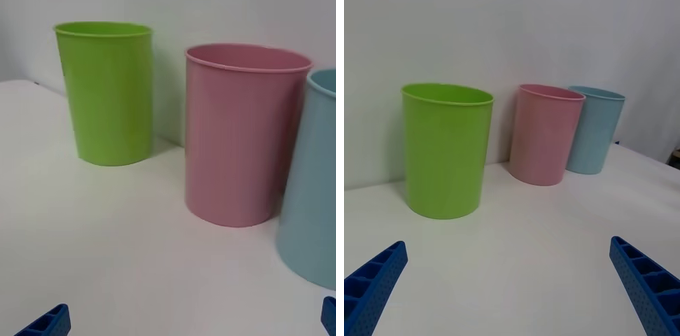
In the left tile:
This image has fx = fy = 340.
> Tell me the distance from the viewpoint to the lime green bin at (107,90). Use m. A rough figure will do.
approximately 0.54 m
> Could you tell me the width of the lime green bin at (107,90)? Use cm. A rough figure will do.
approximately 15 cm
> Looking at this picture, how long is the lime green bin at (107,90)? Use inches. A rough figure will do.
approximately 11 in
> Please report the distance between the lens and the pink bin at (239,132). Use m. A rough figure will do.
approximately 0.41 m
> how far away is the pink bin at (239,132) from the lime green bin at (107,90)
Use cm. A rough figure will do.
approximately 26 cm
